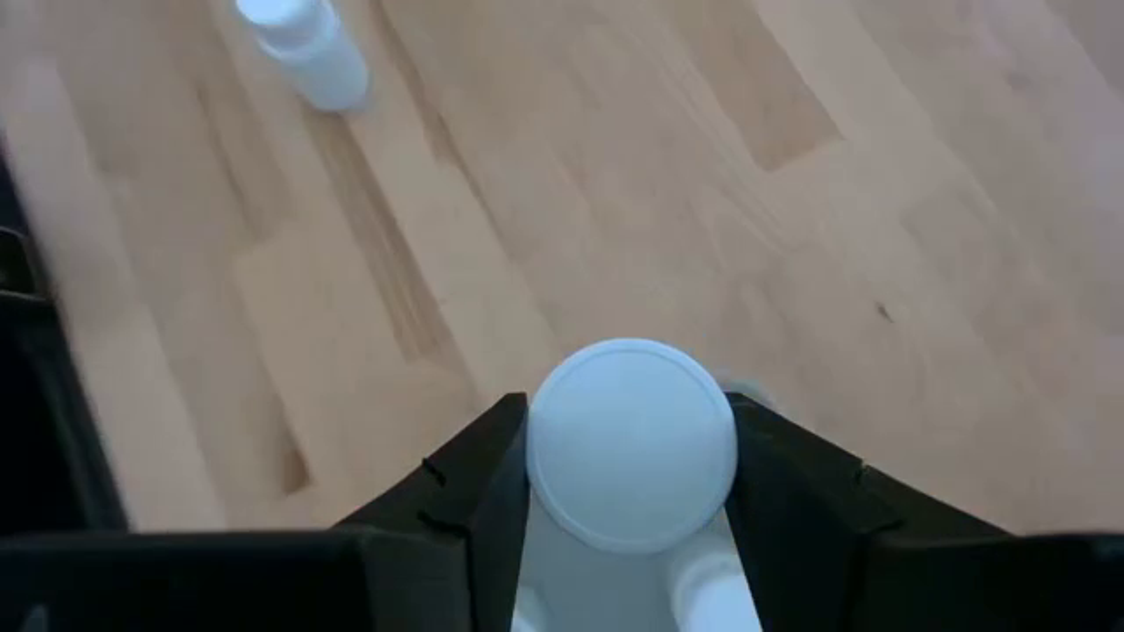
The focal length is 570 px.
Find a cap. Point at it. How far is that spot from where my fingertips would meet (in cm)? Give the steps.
Where the fingertips would meet: pixel (620, 414), depth ≈ 10.9 cm
Cap: pixel (629, 423), depth ≈ 9.0 cm
Forward = object depth − fingertip depth = 9.0 − 10.9 = -1.9 cm
Right of the fingertips ≈ 0.0 cm
Down from the fingertips ≈ -0.2 cm
Distance = √(forward² + right² + down²) = √((-1.9)² + 0.0² + (-0.2)²) = 1.9 cm
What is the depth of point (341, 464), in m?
0.277
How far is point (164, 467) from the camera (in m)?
0.280
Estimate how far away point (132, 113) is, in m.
0.323
